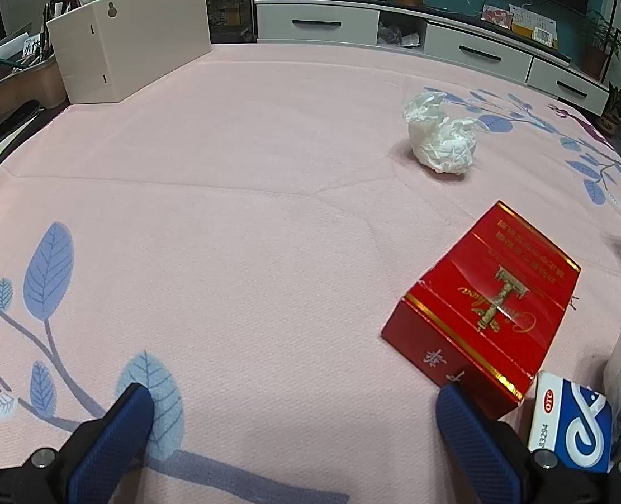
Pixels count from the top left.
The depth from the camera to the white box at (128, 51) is 27.2 cm.
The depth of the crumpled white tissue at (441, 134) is 19.0 cm.
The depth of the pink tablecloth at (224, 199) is 17.6 cm.
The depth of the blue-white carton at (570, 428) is 8.2 cm.
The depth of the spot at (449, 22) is 131.1 cm.
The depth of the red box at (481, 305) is 11.0 cm.
